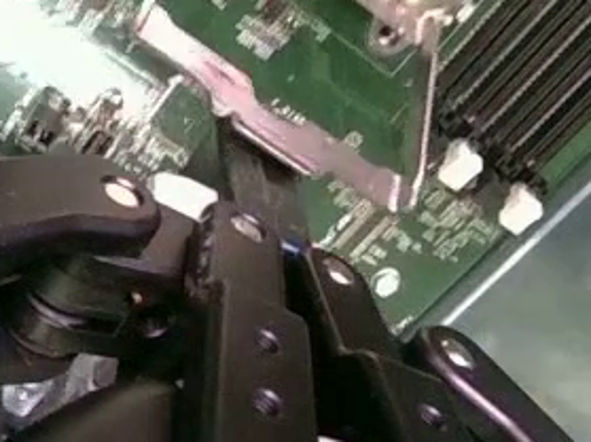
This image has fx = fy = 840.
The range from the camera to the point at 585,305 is 20.5 centimetres.
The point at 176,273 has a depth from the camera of 11.3 centimetres.
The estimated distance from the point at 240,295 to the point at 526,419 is 4.4 centimetres.
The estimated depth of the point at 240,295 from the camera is 10.1 centimetres.
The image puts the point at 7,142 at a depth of 20.8 centimetres.
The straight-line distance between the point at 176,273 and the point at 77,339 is 1.6 centimetres.
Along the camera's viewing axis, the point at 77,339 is 10.7 centimetres out.
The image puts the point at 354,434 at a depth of 9.9 centimetres.
